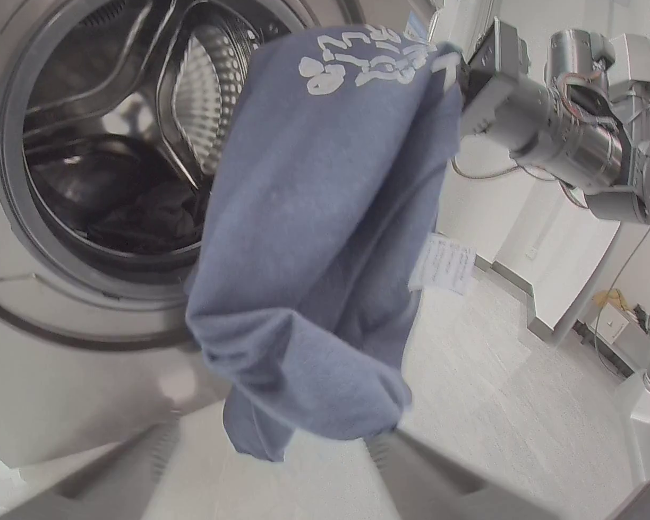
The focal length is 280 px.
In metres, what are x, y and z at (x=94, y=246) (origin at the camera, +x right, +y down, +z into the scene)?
(-0.244, -0.018, 0.229)

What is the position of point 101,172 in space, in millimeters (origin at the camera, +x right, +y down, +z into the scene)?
(-367, -157, 356)

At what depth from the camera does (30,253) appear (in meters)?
0.135

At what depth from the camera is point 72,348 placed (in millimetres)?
191

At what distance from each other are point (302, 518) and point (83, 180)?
0.685 metres

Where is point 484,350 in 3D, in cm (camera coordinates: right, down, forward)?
(68.5, 36.6, 108.3)

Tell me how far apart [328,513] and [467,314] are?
1.200 m

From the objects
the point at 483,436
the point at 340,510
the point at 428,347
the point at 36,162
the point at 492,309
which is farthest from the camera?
the point at 492,309

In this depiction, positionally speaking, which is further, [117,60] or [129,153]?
[129,153]

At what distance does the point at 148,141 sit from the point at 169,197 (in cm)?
16.5

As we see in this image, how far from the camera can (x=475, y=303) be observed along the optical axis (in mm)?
1516

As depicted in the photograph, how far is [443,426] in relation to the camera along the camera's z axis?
646 mm

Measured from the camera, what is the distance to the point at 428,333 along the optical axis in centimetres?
102.8

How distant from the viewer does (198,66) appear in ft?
1.318

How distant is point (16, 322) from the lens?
138mm

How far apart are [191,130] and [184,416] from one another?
54.1cm

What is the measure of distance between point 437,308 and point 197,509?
3.948ft

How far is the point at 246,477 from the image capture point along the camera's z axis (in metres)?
0.373

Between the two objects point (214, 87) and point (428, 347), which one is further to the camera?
point (428, 347)

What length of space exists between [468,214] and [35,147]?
2584 mm

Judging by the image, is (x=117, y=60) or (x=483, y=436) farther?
(x=483, y=436)

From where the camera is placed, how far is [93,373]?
0.224 meters

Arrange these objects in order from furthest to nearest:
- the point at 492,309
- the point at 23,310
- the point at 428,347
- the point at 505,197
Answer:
the point at 505,197 → the point at 492,309 → the point at 428,347 → the point at 23,310
